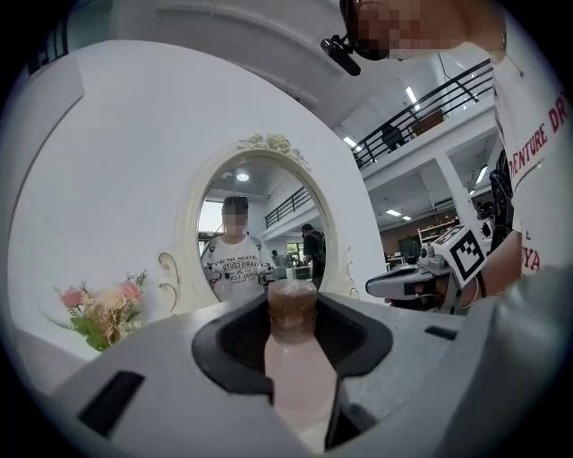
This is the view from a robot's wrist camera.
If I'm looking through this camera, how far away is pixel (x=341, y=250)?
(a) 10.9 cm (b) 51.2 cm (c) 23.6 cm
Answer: (b) 51.2 cm
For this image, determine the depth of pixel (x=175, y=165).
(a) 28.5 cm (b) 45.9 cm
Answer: (a) 28.5 cm
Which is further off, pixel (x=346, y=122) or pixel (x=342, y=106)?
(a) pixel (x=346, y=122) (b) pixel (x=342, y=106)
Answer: (a) pixel (x=346, y=122)
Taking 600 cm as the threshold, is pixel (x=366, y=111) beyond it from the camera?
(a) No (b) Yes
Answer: (a) No
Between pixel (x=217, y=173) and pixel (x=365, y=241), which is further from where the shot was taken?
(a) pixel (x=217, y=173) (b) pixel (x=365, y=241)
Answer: (b) pixel (x=365, y=241)
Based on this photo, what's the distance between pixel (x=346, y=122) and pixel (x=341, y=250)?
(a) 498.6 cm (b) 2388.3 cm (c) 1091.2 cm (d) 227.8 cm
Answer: (a) 498.6 cm
